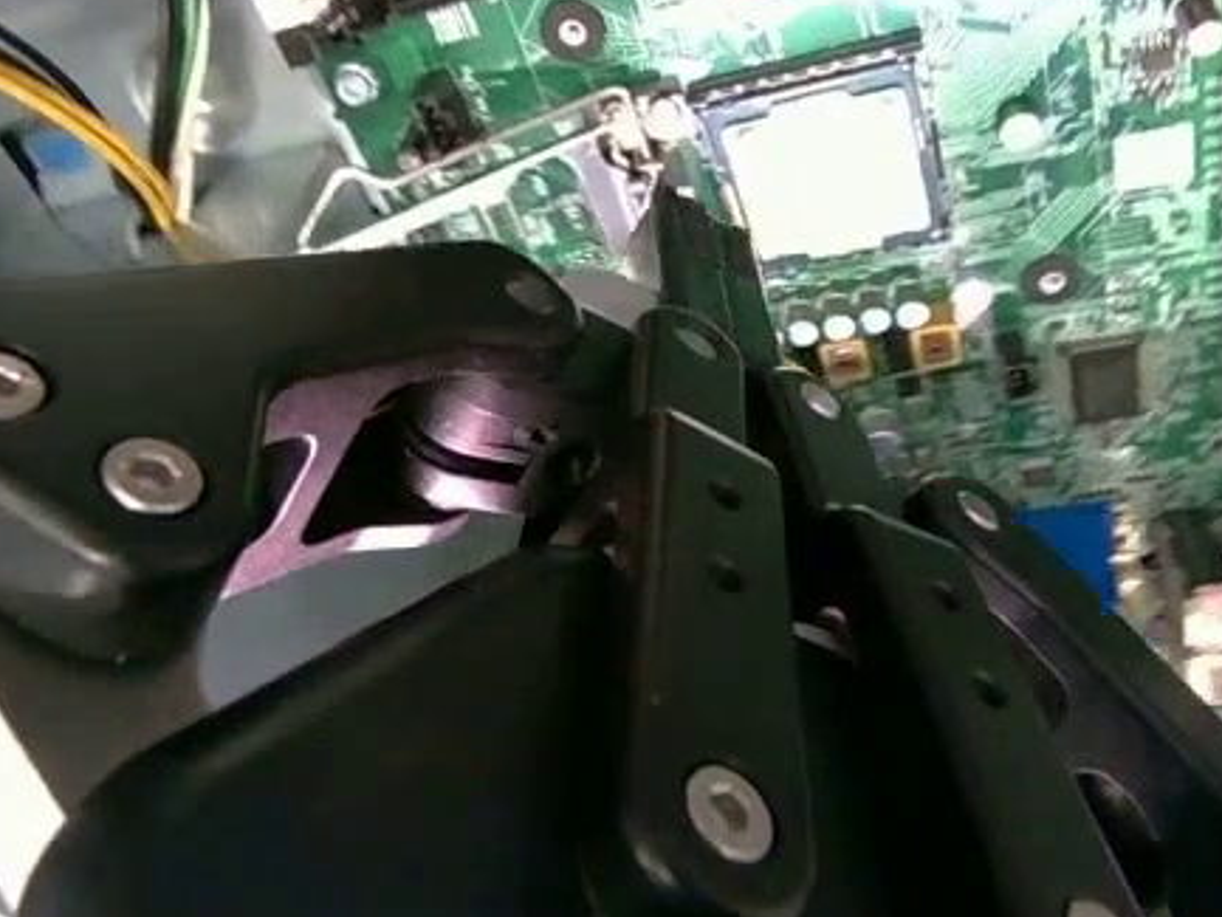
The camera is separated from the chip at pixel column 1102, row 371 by 233 mm.
